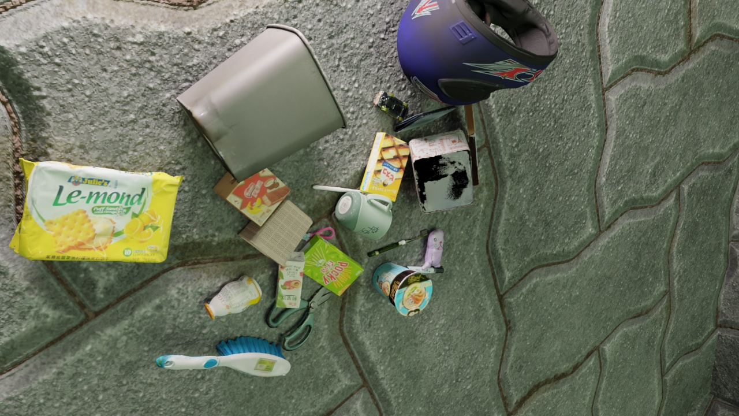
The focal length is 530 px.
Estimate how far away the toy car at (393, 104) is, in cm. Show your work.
Edge pixels: (376, 95), (407, 115)
Physical size parallel to the image plane ~ 8.2 cm
Apparent size = sqrt((407 - 376)**2 + (115 - 95)**2) = 37 px
Depth = focal length * physical size / apparent size = 530 * 8.2 / 37 = 117.5 cm
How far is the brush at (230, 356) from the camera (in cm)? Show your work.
Edge pixels: (156, 358), (290, 368)
Physical size parallel to the image plane ~ 26.9 cm
Apparent size = sqrt((290 - 156)**2 + (368 - 358)**2) = 134 px
Depth = focal length * physical size / apparent size = 530 * 26.9 / 134 = 106.4 cm
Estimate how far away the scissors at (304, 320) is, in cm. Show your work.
Edge pixels: (321, 286), (287, 350)
Physical size parallel to the image plane ~ 16.3 cm
Apparent size = sqrt((321 - 287)**2 + (350 - 286)**2) = 72 px
Depth = focal length * physical size / apparent size = 530 * 16.3 / 72 = 120.0 cm
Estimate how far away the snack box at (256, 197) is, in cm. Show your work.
Edge pixels: (226, 172), (274, 211)
Physical size parallel to the image plane ~ 11.8 cm
Apparent size = sqrt((274 - 226)**2 + (211 - 172)**2) = 62 px
Depth = focal length * physical size / apparent size = 530 * 11.8 / 62 = 100.9 cm
